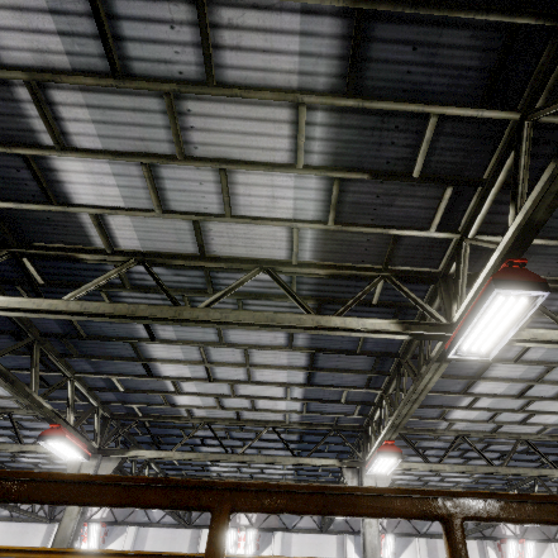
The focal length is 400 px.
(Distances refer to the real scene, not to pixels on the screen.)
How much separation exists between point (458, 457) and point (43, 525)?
75.1 ft

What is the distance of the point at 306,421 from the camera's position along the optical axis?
12.5 meters

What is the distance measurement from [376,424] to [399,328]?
6.57 meters

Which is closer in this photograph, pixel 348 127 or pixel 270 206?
pixel 348 127

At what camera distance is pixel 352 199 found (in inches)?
206

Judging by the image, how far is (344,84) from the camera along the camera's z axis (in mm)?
3992

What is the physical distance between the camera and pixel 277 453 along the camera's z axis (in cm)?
1546

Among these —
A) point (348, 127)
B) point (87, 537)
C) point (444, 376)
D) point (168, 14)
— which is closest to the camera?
point (168, 14)

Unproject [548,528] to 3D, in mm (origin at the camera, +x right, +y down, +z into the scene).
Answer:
(15992, 14667, 23700)

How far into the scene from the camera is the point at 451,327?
5.67 m

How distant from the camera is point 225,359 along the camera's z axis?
31.0 feet

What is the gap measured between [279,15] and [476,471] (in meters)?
12.6

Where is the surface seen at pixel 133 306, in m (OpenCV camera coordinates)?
(-1.99, 0.36, 5.90)

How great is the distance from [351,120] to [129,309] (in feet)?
12.8

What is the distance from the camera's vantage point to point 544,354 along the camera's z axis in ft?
26.9

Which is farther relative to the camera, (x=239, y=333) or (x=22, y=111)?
(x=239, y=333)

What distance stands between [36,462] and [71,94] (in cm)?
1857

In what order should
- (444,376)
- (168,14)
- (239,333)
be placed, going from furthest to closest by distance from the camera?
(444,376)
(239,333)
(168,14)

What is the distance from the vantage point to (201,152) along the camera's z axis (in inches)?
192

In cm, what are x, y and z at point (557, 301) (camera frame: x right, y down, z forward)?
(485, 39, 666)

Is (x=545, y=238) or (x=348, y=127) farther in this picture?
(x=545, y=238)

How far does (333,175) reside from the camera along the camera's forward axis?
16.0 ft

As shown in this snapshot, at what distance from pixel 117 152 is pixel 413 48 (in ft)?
11.6
